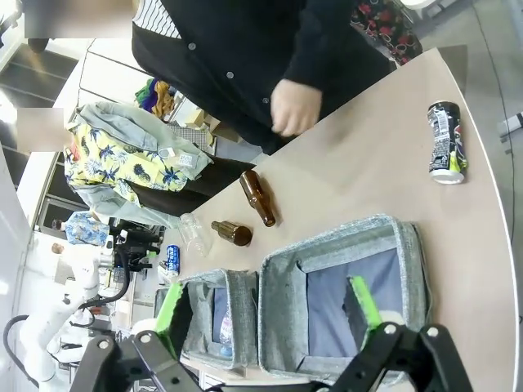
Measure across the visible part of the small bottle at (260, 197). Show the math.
True size ≈ 5.0 cm
Endpoints: (249, 203), (267, 194)
Size in the image = √((267 − 249)² + (203 − 194)²) = 20 px
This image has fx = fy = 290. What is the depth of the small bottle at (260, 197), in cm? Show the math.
Distance from the camera = focal length × true size ÷ size in the image = 290 × 5.0 ÷ 20 = 72.5 cm
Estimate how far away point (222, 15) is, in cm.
46.5
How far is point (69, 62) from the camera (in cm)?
478.9
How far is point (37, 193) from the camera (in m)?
4.633
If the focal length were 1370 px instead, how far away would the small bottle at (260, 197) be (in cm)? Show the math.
Distance from the camera = focal length × true size ÷ size in the image = 1370 × 5.0 ÷ 20 = 342.5 cm
